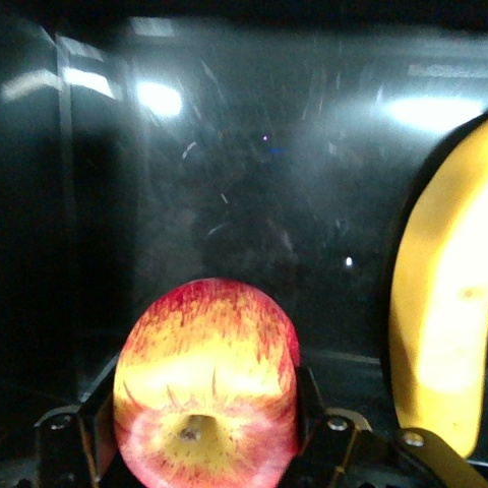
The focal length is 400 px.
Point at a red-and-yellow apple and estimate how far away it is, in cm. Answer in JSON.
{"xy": [206, 377], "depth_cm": 11.8}
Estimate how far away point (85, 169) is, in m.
0.20
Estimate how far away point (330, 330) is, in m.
0.21
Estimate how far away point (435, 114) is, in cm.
17.4
